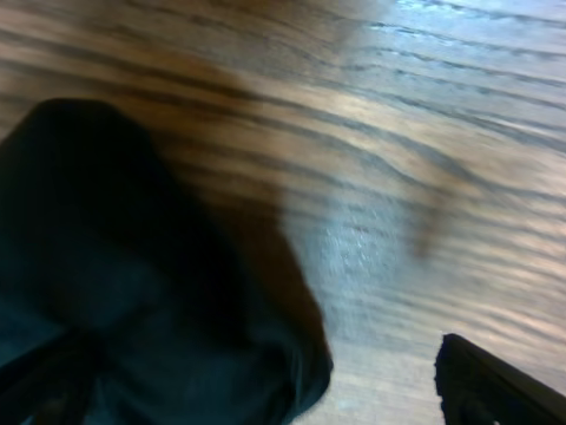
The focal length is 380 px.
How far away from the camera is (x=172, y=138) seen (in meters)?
0.094

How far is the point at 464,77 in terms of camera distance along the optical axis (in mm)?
82

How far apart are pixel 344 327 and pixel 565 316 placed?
64 mm

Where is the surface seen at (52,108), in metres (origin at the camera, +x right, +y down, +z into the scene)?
(-0.057, -0.026, 0.091)

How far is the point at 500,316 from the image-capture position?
0.383 feet

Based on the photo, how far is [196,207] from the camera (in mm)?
104

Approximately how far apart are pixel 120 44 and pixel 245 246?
60mm

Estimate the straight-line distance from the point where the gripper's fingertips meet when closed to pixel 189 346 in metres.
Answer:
0.030

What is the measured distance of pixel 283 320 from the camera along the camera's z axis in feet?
0.394

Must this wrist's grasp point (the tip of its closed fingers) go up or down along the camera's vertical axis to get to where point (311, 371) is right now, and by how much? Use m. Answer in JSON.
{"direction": "down", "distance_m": 0.020}

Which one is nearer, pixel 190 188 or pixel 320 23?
pixel 320 23

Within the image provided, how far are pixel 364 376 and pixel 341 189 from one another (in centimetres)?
7.7

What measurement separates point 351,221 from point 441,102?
36 millimetres

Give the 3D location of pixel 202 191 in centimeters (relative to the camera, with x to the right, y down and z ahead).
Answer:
(-2.2, -0.5, 10.2)

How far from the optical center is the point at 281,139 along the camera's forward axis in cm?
9.2

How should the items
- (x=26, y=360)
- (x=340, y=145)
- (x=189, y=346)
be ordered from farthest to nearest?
(x=189, y=346)
(x=340, y=145)
(x=26, y=360)

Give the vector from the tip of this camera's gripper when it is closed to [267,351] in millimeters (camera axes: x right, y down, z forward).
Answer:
(0, 9, 24)

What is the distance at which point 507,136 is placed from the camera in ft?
0.287

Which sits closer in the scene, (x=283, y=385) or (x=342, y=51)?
(x=342, y=51)

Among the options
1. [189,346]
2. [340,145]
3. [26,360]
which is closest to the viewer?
[26,360]

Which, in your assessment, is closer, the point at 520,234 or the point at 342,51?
the point at 342,51

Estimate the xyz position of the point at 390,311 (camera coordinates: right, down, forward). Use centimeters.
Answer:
(3.3, 3.0, 11.9)

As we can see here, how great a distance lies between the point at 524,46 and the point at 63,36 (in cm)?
9.8

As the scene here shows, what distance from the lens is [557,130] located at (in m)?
0.086

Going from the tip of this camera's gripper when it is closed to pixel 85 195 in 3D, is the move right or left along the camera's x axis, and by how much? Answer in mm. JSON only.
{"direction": "left", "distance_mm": 46}

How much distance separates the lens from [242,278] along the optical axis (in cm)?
11.3

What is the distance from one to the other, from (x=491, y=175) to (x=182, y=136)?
75 mm
